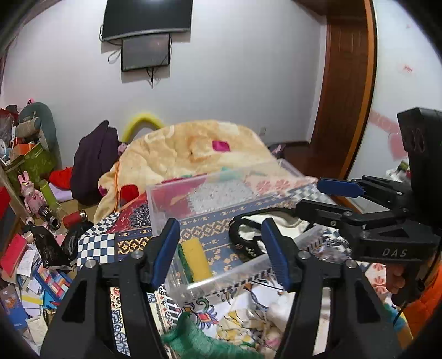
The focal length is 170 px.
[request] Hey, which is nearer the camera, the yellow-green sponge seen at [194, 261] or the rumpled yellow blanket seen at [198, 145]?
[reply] The yellow-green sponge
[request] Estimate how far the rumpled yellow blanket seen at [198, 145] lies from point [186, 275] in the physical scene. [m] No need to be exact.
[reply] About 0.62 m
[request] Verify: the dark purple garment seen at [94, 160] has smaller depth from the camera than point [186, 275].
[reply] No
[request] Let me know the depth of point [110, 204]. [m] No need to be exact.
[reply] About 0.47 m
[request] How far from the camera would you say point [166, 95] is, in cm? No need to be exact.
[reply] About 129 cm
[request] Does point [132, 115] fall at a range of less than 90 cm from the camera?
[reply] No
